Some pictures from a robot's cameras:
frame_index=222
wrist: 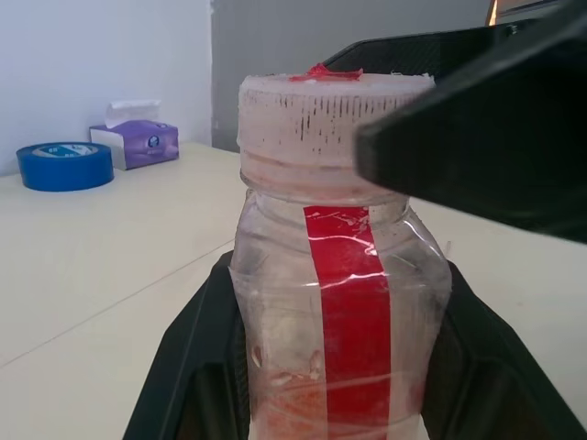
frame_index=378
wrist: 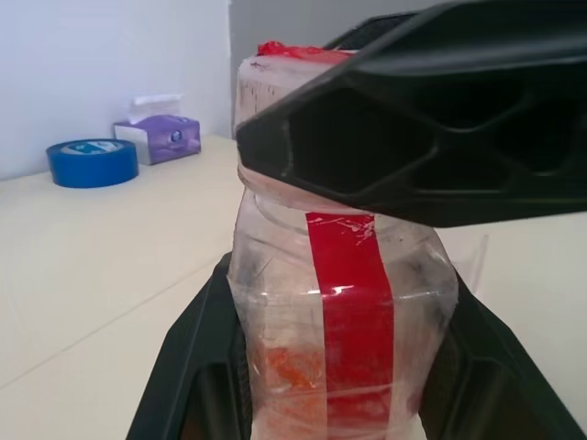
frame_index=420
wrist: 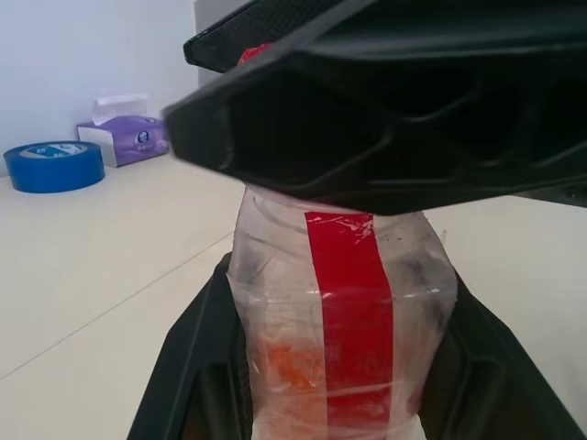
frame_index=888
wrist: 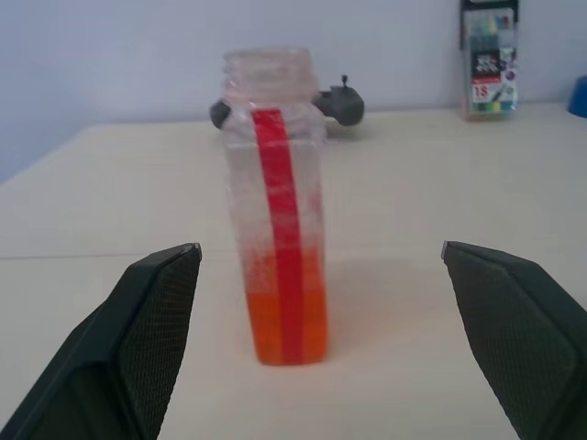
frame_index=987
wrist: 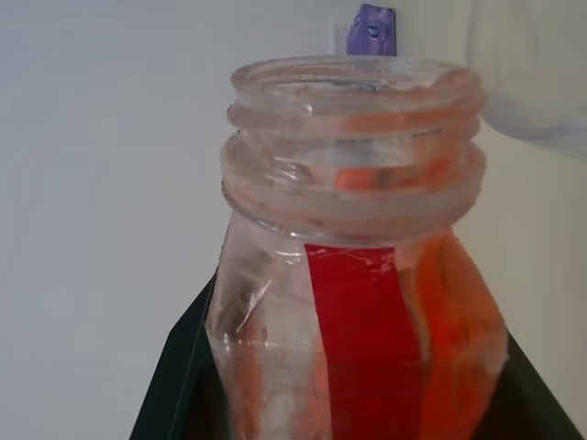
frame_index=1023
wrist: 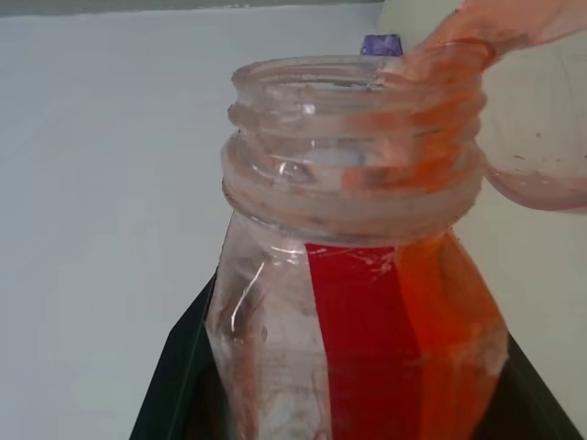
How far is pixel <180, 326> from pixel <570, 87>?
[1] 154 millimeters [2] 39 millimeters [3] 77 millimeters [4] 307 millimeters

4

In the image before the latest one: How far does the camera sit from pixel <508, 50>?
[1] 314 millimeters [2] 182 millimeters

1

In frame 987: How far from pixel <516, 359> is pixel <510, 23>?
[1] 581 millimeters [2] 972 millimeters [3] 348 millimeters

3

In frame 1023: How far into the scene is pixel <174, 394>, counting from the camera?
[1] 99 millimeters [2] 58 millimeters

2

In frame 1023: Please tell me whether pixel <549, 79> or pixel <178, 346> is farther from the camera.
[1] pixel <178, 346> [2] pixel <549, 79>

2

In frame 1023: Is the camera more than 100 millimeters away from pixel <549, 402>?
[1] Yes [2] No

2

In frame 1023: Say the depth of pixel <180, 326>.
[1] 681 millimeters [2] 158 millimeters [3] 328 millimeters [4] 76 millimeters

4

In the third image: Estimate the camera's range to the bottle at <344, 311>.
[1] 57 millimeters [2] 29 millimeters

1

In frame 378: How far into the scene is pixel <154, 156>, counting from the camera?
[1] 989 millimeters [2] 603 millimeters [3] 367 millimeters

2

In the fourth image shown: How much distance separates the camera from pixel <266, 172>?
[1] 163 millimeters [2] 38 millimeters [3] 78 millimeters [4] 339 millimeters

1

